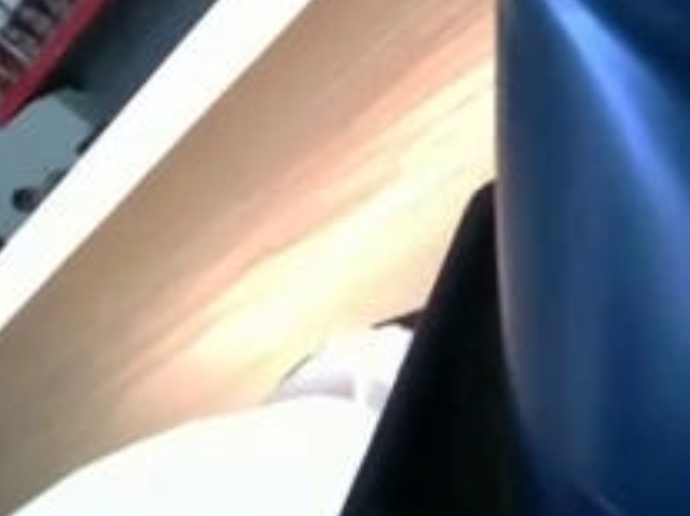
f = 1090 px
Of the spot at pixel (225, 281) and the spot at pixel (278, 14), which lies nearer to the camera?
the spot at pixel (278, 14)
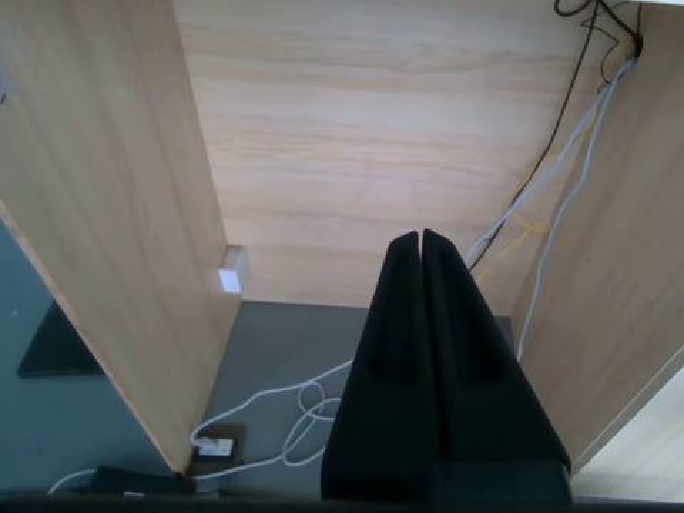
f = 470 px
Of the spot at pixel (161, 244) and the spot at pixel (381, 193), which lies nearer to the camera?
the spot at pixel (161, 244)
